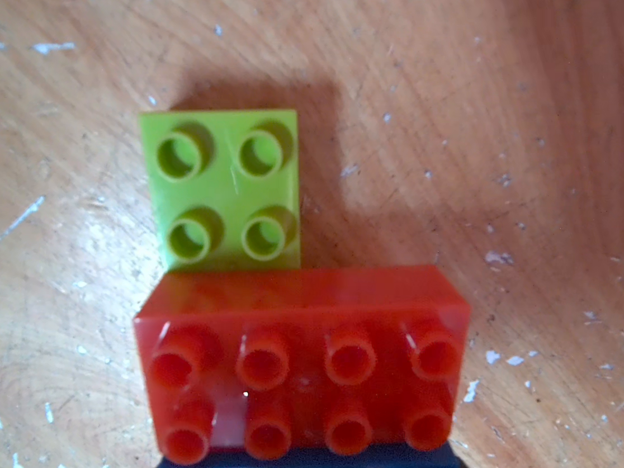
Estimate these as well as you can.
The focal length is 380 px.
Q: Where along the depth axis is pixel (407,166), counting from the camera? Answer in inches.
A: about 4.0 in
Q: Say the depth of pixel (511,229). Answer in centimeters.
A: about 10.8 cm
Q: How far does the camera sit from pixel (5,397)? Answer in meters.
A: about 0.115 m
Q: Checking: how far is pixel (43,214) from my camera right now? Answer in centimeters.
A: about 10.0 cm
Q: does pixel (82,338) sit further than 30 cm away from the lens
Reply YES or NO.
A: NO
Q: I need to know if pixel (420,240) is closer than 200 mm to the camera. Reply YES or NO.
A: YES
